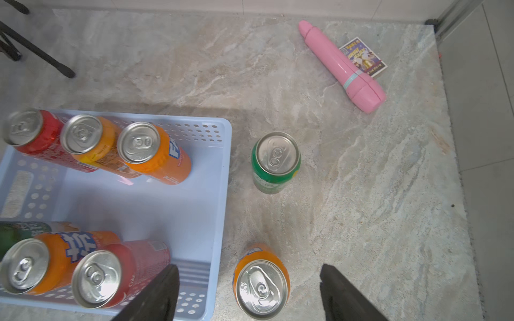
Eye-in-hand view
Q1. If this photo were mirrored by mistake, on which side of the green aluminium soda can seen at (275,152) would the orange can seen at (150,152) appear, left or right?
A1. right

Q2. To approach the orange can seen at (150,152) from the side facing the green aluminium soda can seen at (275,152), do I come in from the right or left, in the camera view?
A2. right

